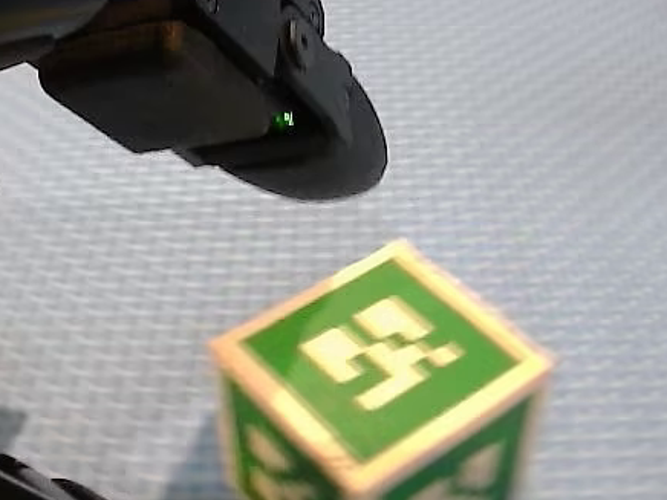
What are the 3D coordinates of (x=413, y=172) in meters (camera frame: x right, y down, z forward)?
(0.017, -0.017, 0.220)

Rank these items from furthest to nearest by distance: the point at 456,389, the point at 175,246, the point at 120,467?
the point at 175,246
the point at 120,467
the point at 456,389

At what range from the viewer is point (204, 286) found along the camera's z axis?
0.195 meters

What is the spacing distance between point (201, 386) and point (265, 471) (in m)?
0.042

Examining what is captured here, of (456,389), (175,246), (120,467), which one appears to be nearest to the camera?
(456,389)

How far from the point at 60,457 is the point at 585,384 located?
90 millimetres

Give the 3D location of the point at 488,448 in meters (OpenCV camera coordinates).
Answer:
(0.020, 0.024, 0.127)

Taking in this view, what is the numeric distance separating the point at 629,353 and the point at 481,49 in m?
0.108

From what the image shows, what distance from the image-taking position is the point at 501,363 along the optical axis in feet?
0.412

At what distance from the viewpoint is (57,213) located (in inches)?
8.44

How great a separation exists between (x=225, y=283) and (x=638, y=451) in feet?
0.272

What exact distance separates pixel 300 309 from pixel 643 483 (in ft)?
0.221

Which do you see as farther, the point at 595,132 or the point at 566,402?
the point at 595,132

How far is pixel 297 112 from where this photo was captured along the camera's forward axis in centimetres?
13.4

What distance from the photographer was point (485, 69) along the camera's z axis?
0.825 ft

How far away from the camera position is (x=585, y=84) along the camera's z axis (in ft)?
0.809

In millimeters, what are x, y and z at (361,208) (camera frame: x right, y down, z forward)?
(6, -8, 211)

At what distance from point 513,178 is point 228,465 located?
0.322ft

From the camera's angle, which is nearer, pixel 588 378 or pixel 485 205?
pixel 588 378

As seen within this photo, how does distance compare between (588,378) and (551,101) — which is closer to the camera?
(588,378)

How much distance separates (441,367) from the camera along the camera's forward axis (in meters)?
0.125

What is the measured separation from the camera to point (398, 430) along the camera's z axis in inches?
4.64

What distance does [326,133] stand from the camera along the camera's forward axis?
0.138 metres
